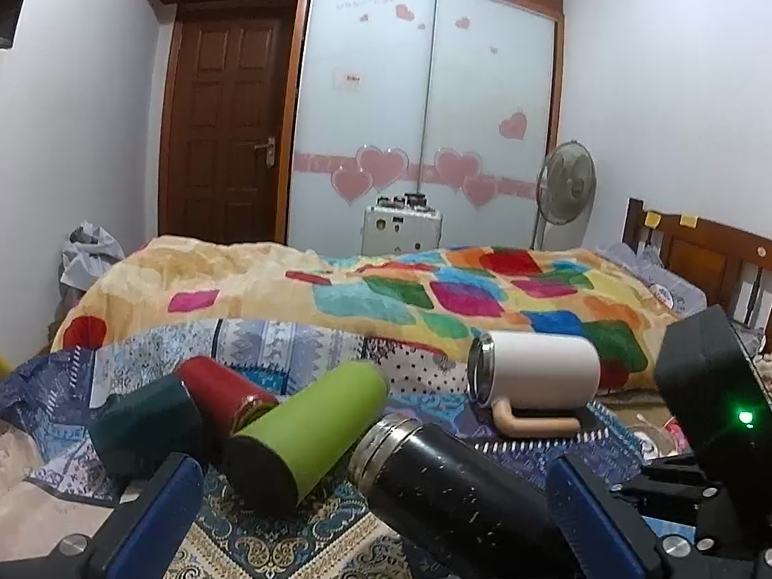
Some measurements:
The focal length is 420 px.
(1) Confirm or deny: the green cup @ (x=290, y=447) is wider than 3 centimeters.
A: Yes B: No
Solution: A
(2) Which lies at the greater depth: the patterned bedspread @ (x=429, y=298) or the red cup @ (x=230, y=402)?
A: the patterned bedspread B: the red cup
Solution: A
